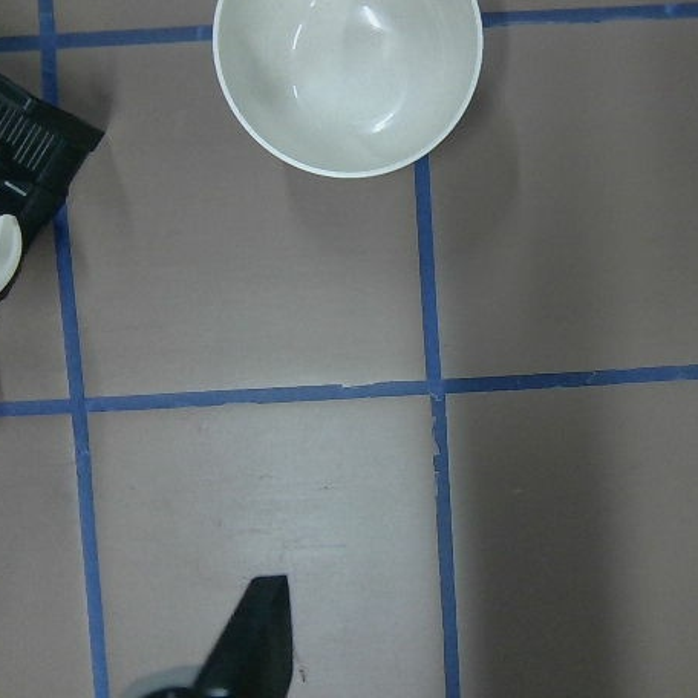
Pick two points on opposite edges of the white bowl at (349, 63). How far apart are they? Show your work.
Actual size ≈ 14.5 cm
Edges: (216, 71), (479, 71)
Size in pixels = 479 - 216 = 263 px
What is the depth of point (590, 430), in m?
0.477
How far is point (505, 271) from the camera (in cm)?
47.0
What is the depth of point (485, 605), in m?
0.485
